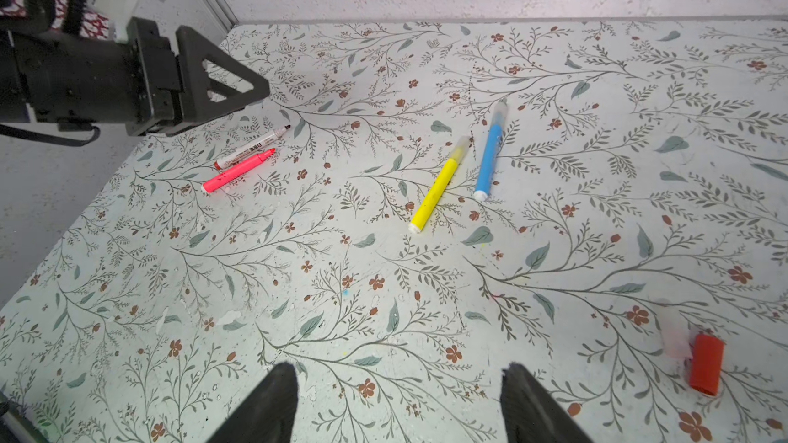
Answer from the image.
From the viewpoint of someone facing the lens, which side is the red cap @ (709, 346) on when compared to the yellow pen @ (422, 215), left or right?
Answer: left
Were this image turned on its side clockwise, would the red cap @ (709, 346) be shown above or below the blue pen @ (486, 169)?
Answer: below
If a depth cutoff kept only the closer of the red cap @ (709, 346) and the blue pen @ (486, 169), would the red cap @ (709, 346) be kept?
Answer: yes
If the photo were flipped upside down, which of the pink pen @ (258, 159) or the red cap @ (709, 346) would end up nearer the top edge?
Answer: the red cap
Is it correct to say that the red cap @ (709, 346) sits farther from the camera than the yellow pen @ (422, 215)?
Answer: no
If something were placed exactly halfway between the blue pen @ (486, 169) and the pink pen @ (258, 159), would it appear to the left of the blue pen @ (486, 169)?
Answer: yes
